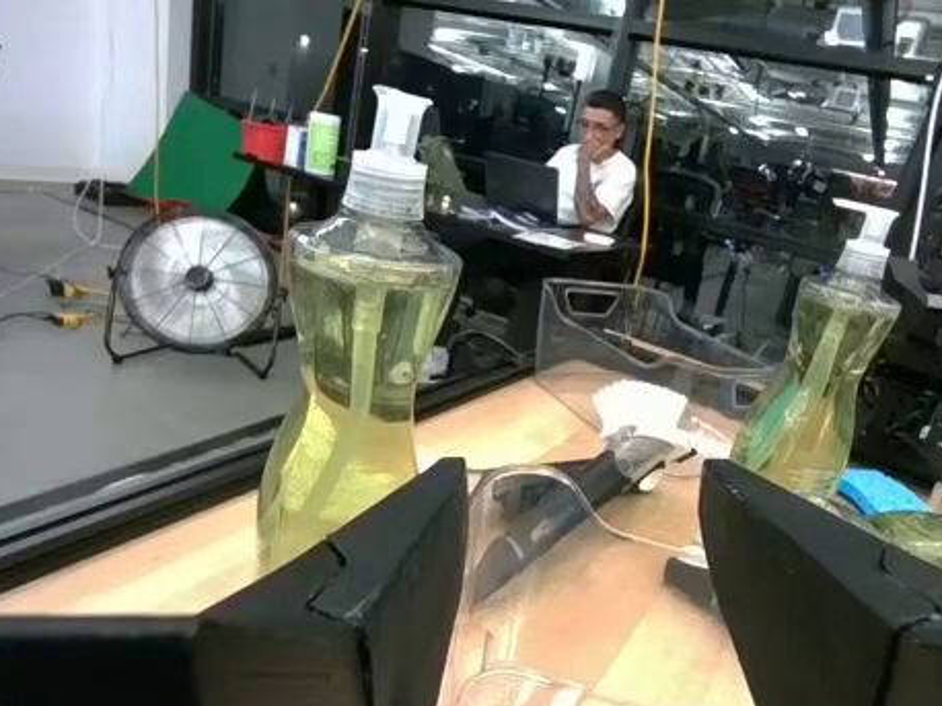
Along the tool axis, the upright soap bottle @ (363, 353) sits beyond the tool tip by 5.0 inches.
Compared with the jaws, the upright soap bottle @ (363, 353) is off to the left.
